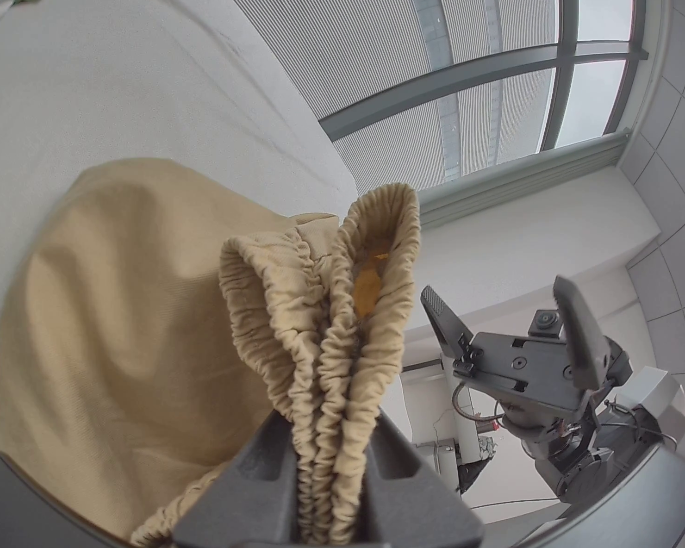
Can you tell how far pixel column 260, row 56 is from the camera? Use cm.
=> Depth: 51.9 centimeters.
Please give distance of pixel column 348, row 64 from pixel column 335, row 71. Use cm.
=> Straight line: 7.3 centimeters.
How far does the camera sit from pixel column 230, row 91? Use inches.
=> Maybe 12.9 inches.
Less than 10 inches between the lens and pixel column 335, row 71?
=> no
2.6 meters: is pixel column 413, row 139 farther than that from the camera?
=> no
